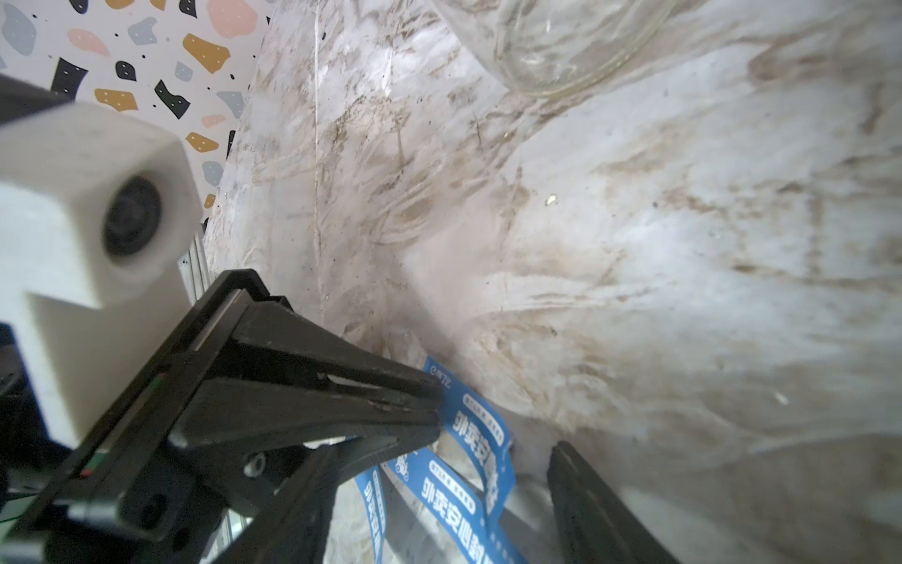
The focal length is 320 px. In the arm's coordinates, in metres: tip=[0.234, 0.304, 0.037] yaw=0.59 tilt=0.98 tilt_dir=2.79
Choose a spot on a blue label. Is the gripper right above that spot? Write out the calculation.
Blue label: pixel (474, 424)
Where the gripper would land: (487, 448)
Gap right in the picture: about -0.006 m
Gap up in the picture: about 0.006 m
Picture right, in the arm's axes = (cos(yaw), sin(yaw)) = (cos(0.59), sin(0.59)) = (0.831, 0.556)
Picture up, in the arm's axes = (-sin(yaw), cos(yaw)) = (-0.556, 0.831)
Move = gap right * picture right + gap up * picture up = -0.006 * (0.831, 0.556) + 0.006 * (-0.556, 0.831) = (-0.008, 0.002) m
Goal = tip + move = (0.234, 0.304) + (-0.008, 0.002) = (0.226, 0.306) m
Distance to move = sqrt((-0.008)^2 + 0.002^2) = 0.008 m
Lined up (within 0.02 m)? 0.008 < 0.02, so yes
